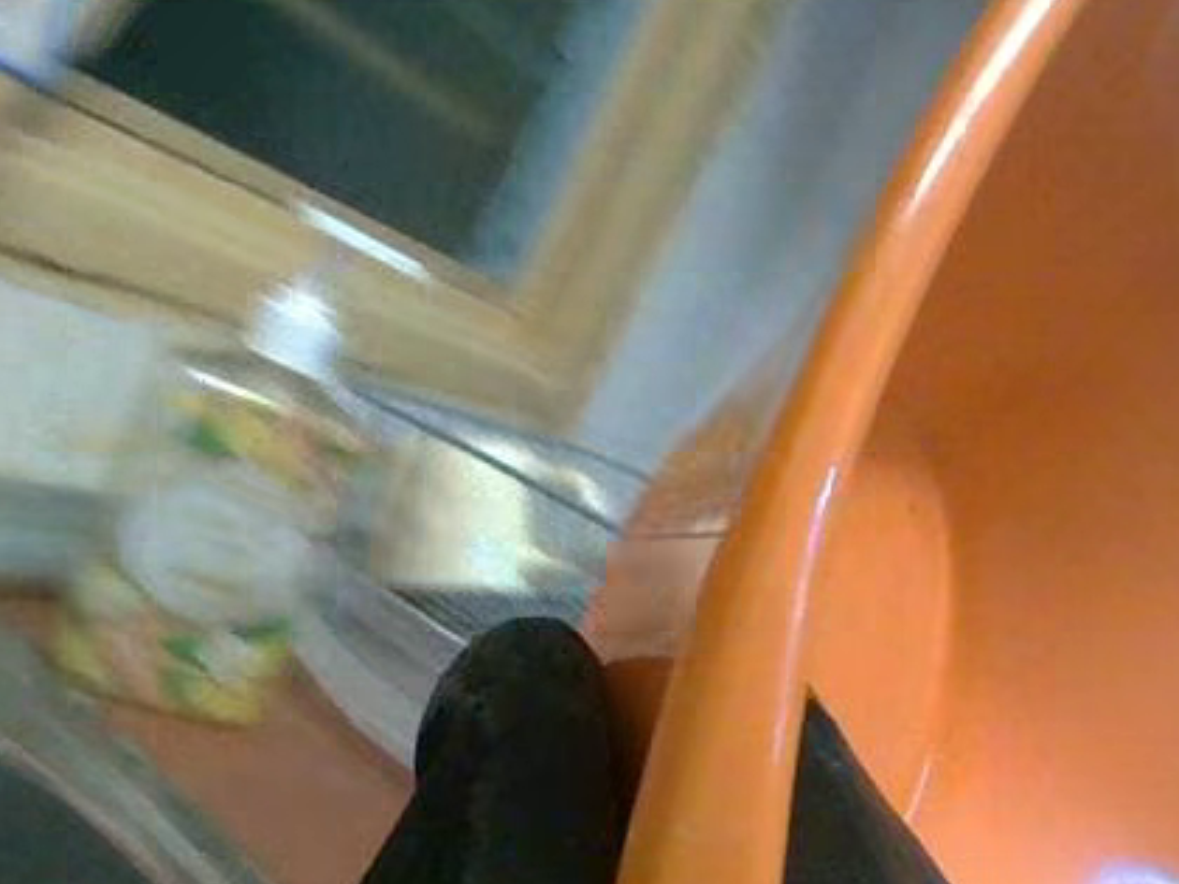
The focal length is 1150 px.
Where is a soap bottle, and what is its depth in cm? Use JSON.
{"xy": [183, 613], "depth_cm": 38.5}
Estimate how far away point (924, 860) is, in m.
0.07
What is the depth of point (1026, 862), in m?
0.18
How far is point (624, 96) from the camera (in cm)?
72.8
